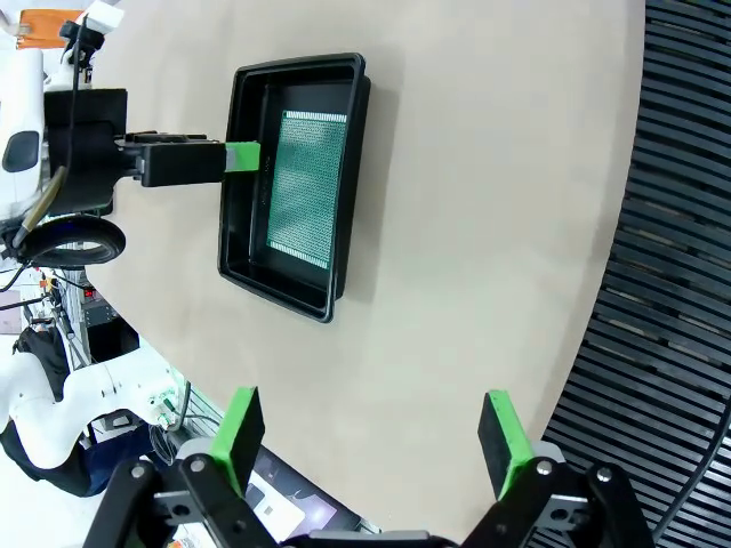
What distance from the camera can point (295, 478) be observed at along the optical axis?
61.7 cm

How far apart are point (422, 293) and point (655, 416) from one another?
0.553 feet

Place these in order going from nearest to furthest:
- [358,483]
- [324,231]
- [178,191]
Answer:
[324,231], [358,483], [178,191]

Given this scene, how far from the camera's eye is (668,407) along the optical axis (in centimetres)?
17.0

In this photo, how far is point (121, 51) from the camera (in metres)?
0.531

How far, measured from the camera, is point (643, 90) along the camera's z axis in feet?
0.492

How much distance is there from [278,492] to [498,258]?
548 mm

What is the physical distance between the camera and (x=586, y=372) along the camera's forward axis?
0.198 metres

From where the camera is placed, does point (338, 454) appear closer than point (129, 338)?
Yes

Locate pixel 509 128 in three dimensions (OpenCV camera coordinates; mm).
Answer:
(85, -92, 216)

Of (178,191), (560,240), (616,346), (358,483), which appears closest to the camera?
(616,346)

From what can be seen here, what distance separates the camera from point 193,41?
15.43 inches

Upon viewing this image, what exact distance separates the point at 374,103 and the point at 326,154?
56 mm

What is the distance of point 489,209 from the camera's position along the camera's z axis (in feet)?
0.771

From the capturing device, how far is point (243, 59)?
34.4 cm

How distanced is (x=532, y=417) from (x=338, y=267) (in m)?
0.165

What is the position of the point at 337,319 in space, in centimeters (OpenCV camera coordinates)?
(-2.2, 2.7, 32.4)

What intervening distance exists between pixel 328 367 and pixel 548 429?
19.0cm

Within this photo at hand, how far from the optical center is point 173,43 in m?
0.421

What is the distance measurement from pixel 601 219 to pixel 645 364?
8.2 cm

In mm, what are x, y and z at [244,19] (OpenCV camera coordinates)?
(-119, -264, 335)

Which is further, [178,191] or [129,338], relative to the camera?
[129,338]

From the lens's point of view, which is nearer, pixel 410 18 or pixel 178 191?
pixel 410 18
